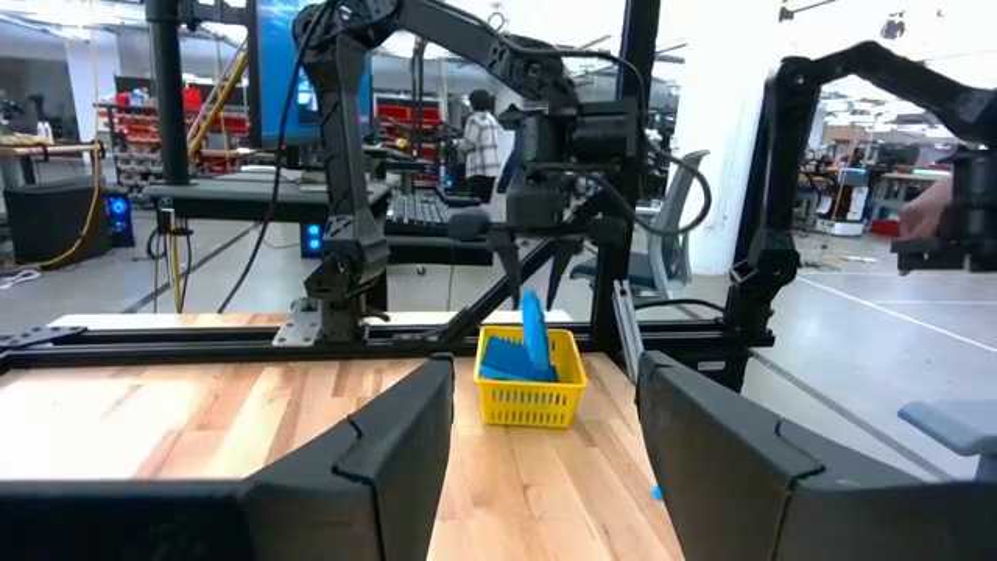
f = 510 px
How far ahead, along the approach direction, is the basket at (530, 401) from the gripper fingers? about 0.337 metres
